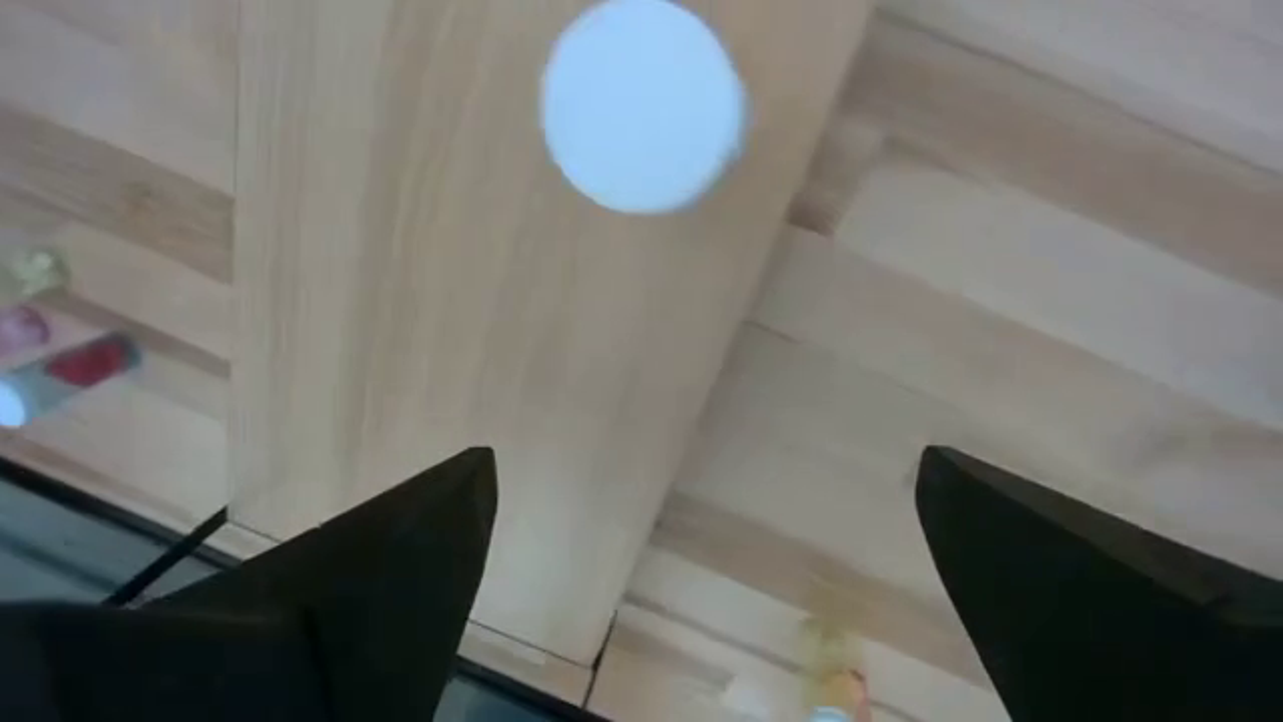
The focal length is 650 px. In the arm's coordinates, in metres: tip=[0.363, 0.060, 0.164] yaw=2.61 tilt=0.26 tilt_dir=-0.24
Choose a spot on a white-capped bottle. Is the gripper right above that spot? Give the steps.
White-capped bottle: pixel (642, 105)
Going straight down, the gripper lands at: (770, 267)
Offset right in the picture ≈ -0.028 m
Offset up in the picture ≈ 0.053 m
Picture right, in the arm's axes = (cos(yaw), sin(yaw)) = (cos(2.61), sin(2.61)) = (-0.862, 0.507)
Picture up, in the arm's axes = (-sin(yaw), cos(yaw)) = (-0.507, -0.862)
Move = offset right × picture right + offset up × picture up = -0.028 × (-0.862, 0.507) + 0.053 × (-0.507, -0.862) = (-0.003, -0.060) m
Target = tip + move = (0.363, 0.060) + (-0.003, -0.060) = (0.360, 0.000) m
Length of the move = √((-0.003)² + (-0.060)²) = 0.060 m
Lined up (within 0.02 m)? 0.060 ≥ 0.02, so no
